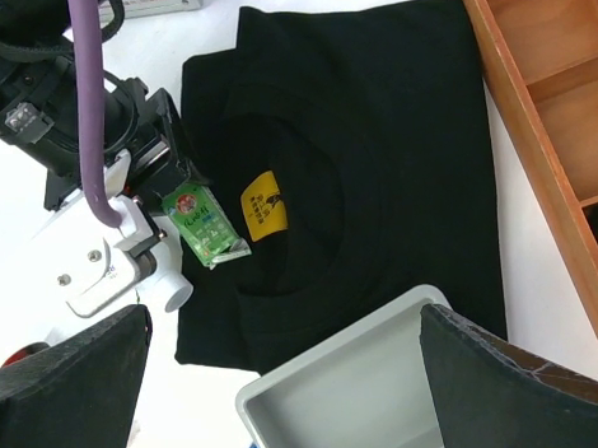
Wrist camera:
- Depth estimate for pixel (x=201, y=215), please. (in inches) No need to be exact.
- About 14 inches from the camera.
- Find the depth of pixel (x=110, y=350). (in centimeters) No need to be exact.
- Its depth is about 11 centimeters.
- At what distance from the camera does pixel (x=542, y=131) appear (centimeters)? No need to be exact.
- Roughly 31 centimeters.
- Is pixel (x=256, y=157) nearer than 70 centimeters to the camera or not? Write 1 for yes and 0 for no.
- 1
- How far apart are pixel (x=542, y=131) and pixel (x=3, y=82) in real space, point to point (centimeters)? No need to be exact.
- About 30 centimeters, straight-line.
